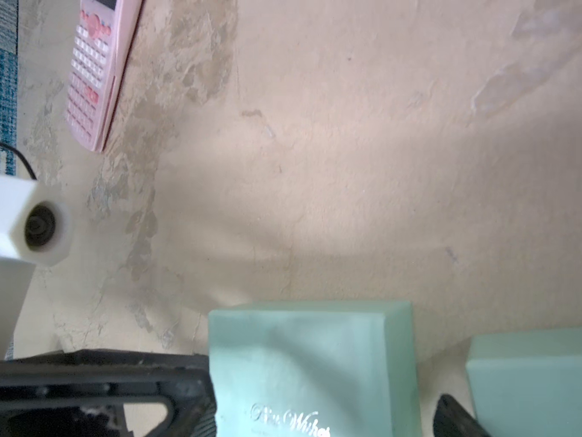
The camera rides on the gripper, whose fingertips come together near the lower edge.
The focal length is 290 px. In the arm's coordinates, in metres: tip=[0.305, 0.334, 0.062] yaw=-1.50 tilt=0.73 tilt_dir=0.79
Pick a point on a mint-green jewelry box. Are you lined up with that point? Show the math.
Mint-green jewelry box: pixel (307, 355)
Spot straight below the gripper: (338, 407)
Error right in the image ≈ -0.013 m
Error up in the image ≈ 0.015 m
Image right, in the arm's axes = (cos(yaw), sin(yaw)) = (cos(-1.50), sin(-1.50)) = (0.071, -0.997)
Image up, in the arm's axes = (-sin(yaw), cos(yaw)) = (0.997, 0.071)
Move = error right × image right + error up × image up = -0.013 × (0.071, -0.997) + 0.015 × (0.997, 0.071) = (0.014, 0.014) m
Target = tip + move = (0.305, 0.334) + (0.014, 0.014) = (0.319, 0.348) m
Distance to move = √(0.014² + 0.014²) = 0.01980 m
Lined up (within 0.02 m)? 0.01980 < 0.02, so yes
